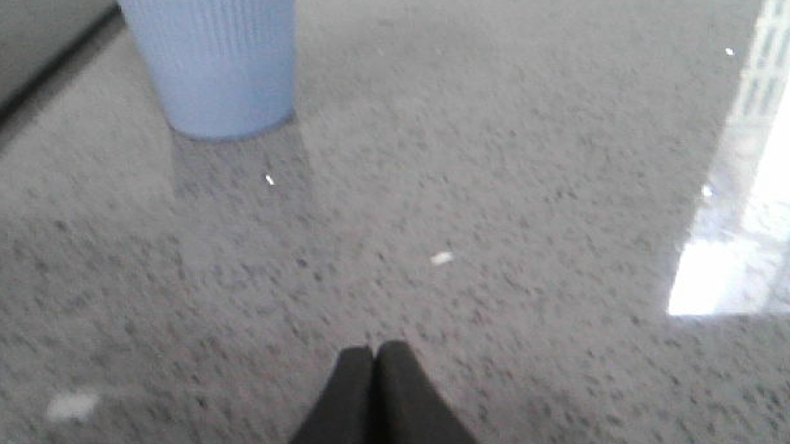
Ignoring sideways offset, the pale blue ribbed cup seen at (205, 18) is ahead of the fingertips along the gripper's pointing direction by 5.6 inches.
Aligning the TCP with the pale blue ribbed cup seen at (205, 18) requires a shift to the left.
